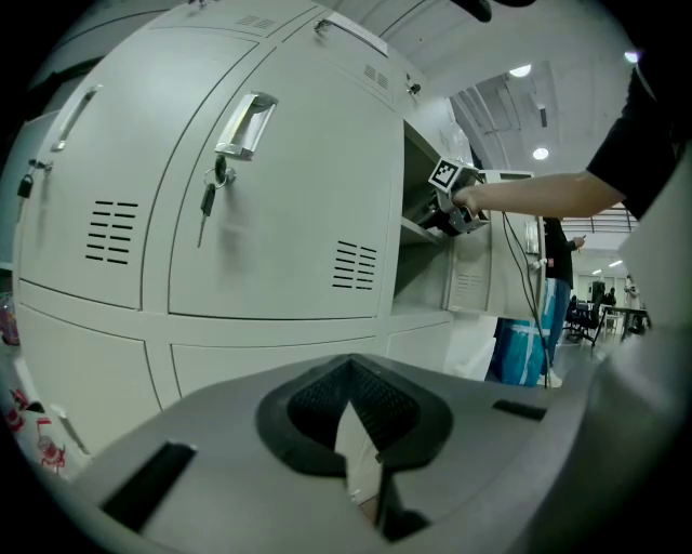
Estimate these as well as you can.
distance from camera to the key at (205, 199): 0.095 metres
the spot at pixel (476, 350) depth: 0.448 metres
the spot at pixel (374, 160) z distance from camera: 0.227 metres
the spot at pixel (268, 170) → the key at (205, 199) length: 0.081 metres
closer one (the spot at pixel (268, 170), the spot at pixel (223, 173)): The spot at pixel (223, 173)
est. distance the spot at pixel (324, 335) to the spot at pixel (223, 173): 0.205 metres
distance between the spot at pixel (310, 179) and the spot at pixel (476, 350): 0.672 metres
